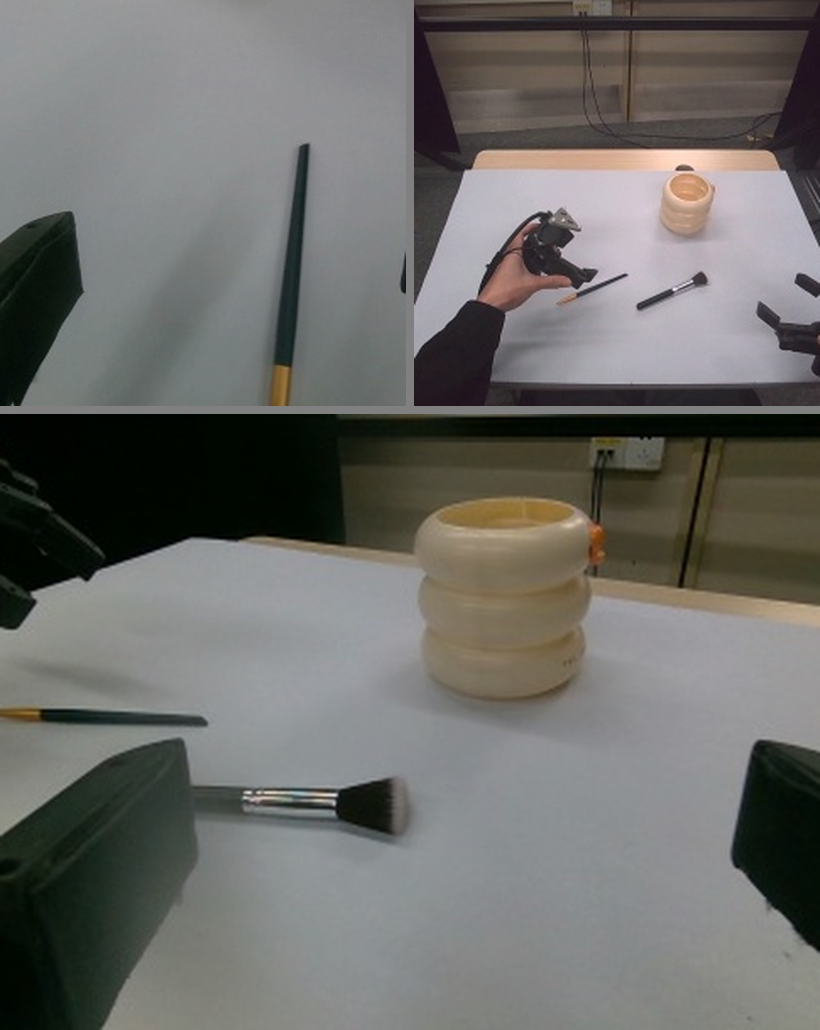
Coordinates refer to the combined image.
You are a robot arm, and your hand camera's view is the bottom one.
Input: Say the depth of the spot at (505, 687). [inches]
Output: 12.6 in, roughly.
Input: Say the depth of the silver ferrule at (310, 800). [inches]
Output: 9.9 in, roughly.
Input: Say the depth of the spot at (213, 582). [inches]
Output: 22.1 in, roughly.
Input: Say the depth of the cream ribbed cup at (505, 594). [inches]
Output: 11.5 in, roughly.
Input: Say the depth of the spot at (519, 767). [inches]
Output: 11.0 in, roughly.
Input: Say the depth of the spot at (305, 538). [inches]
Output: 55.1 in, roughly.
